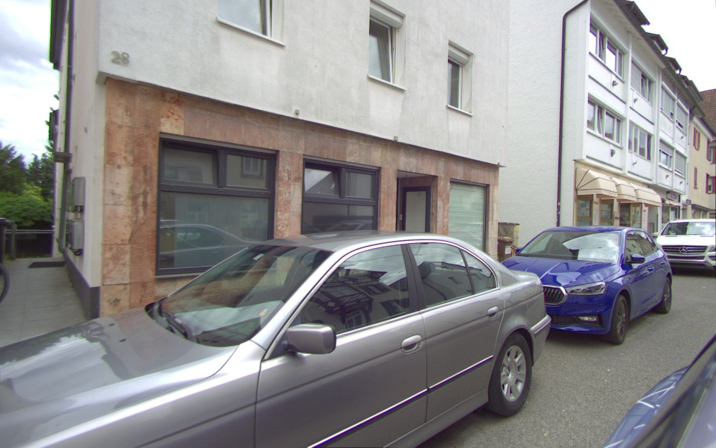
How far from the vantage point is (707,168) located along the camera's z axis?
30965 millimetres

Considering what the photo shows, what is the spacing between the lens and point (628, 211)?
707 inches

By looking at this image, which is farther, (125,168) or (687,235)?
(687,235)

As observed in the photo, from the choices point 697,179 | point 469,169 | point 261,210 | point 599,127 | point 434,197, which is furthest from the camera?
point 697,179

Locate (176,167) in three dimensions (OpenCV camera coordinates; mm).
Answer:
(-2348, -675, 4927)

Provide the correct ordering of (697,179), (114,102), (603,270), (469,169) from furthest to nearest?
(697,179), (469,169), (603,270), (114,102)

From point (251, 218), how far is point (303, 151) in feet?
4.31

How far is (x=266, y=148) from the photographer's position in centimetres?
556

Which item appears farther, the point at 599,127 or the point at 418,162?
the point at 599,127

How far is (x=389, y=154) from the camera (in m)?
7.21

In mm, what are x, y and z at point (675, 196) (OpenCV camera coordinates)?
(19354, -1363, 22253)

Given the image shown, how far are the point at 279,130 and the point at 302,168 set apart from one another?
69 centimetres

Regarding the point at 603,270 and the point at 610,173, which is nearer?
the point at 603,270

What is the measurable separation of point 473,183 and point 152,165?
7.18 metres

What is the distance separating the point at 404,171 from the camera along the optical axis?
310 inches

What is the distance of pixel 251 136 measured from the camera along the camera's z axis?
5.39 metres

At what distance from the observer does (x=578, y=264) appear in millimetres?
4929

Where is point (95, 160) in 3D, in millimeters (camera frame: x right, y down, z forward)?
(-3054, -672, 4385)

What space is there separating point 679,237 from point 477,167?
7612 mm

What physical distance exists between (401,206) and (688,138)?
84.1ft

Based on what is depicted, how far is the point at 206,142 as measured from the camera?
5.12 metres

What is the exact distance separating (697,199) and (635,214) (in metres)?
16.4

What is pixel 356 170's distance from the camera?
6779mm
